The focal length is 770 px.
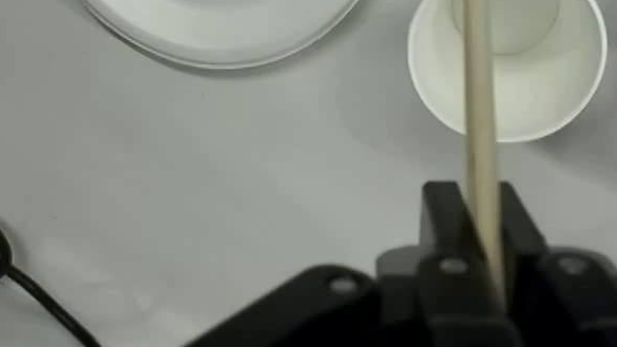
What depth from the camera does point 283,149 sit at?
1.711 ft

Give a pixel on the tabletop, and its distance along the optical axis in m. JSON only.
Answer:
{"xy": [233, 164], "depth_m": 0.535}

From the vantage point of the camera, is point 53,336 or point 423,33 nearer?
point 423,33

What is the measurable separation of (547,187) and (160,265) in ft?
0.939

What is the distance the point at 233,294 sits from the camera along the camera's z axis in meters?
0.580

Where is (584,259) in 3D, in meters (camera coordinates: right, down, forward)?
(0.046, 0.014, 0.129)

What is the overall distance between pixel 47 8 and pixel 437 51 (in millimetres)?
283

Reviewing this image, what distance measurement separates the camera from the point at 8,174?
582mm

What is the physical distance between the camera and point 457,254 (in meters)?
0.133

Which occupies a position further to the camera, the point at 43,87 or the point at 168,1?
the point at 43,87

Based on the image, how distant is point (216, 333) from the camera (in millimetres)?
110

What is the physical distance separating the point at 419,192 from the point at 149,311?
237mm

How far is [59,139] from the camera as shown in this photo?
0.560 metres

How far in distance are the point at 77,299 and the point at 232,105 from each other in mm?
218

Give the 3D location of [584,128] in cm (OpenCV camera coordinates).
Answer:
(16.8, -2.8, 46.7)

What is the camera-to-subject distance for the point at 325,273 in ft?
0.402

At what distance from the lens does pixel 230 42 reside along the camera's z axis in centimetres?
48.9

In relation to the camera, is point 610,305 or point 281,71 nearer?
point 610,305

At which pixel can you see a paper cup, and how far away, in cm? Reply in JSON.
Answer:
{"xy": [551, 80], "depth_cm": 40.2}
